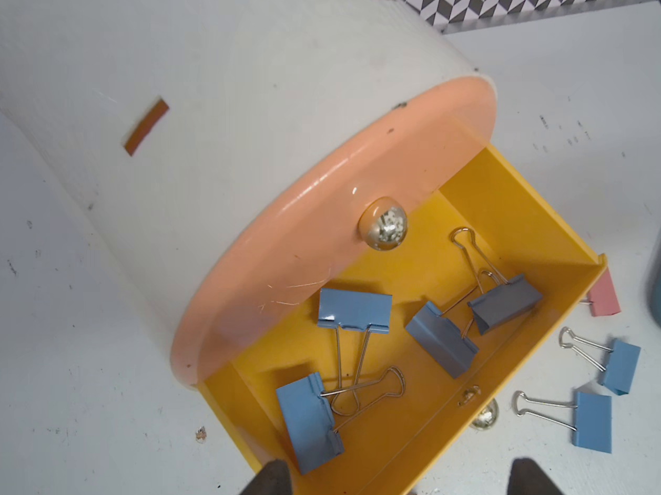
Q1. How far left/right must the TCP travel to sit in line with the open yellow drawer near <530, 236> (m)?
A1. 0.105 to the right

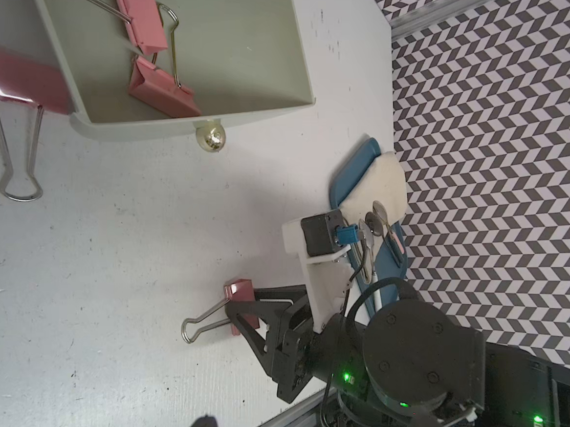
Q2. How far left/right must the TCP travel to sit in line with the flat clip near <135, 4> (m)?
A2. 0.117 to the left

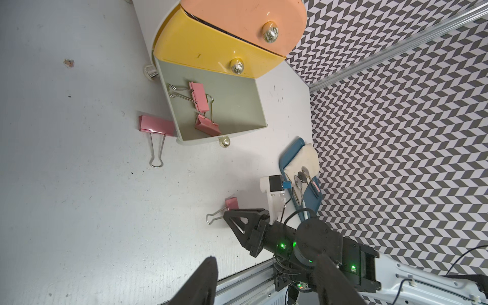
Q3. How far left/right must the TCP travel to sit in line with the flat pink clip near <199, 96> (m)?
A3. 0.117 to the left

